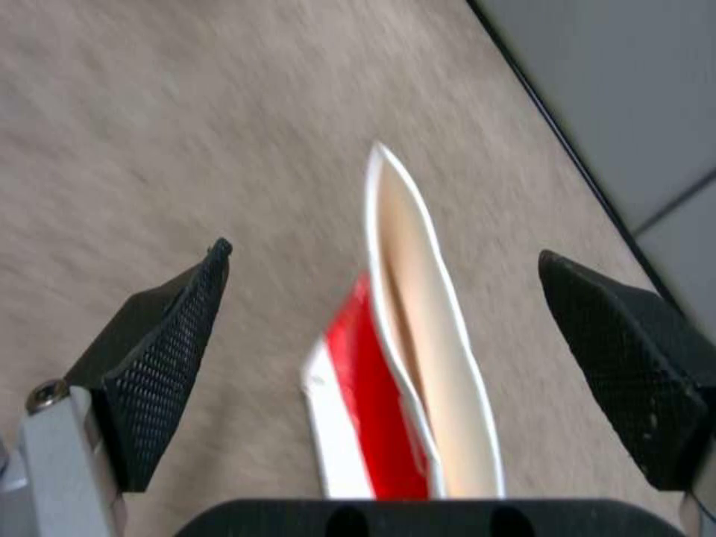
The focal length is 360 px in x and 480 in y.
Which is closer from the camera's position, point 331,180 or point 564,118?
point 331,180

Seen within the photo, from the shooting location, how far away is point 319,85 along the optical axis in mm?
246

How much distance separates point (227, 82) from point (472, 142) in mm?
236

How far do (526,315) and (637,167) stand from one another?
0.474 meters

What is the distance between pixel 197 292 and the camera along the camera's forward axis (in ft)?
0.313

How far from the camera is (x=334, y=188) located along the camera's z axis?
0.749 ft

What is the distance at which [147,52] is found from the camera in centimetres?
18.8

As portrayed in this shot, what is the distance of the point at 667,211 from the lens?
1.845 ft

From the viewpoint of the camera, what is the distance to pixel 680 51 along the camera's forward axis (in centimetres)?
52.6

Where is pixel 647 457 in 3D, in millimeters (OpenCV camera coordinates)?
(64, 31, 78)

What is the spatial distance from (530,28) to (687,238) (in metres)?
0.370

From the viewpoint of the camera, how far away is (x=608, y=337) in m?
0.088

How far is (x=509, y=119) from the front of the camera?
0.450m

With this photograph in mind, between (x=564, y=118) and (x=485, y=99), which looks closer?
(x=485, y=99)

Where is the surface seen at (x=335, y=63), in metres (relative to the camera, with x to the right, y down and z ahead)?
(-0.016, -0.116, 0.271)

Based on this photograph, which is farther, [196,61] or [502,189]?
[502,189]

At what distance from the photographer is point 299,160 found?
220mm

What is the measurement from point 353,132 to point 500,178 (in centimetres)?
17.2

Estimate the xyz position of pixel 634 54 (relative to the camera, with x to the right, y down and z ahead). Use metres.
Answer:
(0.437, -0.254, 0.563)

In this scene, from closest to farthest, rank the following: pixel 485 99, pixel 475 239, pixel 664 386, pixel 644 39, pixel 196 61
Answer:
pixel 664 386, pixel 196 61, pixel 475 239, pixel 485 99, pixel 644 39

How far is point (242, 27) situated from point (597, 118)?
2.038 ft

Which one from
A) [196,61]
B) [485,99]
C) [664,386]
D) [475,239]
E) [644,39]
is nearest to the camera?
[664,386]

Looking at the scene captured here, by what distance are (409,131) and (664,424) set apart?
24.3 cm
